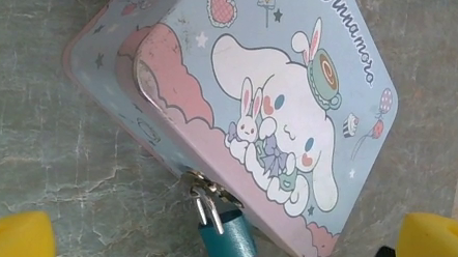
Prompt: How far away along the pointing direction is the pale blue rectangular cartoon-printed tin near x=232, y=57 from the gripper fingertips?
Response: 9.0 cm

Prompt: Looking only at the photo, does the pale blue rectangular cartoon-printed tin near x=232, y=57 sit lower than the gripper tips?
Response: no

